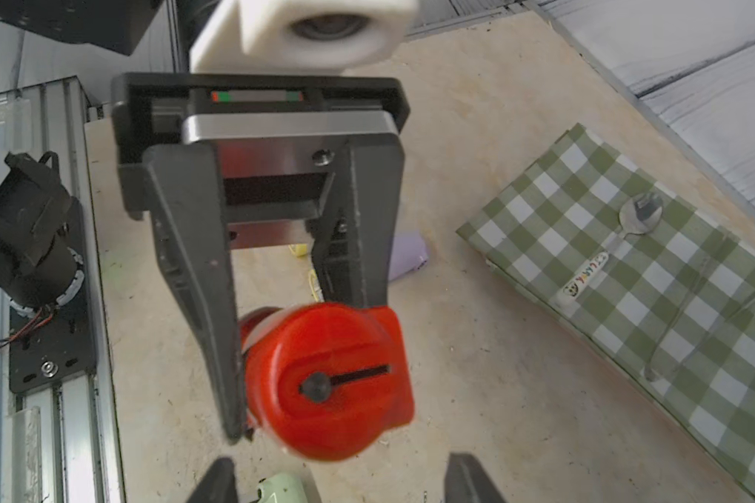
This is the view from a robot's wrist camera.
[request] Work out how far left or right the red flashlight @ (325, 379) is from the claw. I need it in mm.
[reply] Left 6mm
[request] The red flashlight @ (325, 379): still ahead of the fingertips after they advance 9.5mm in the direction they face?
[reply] Yes
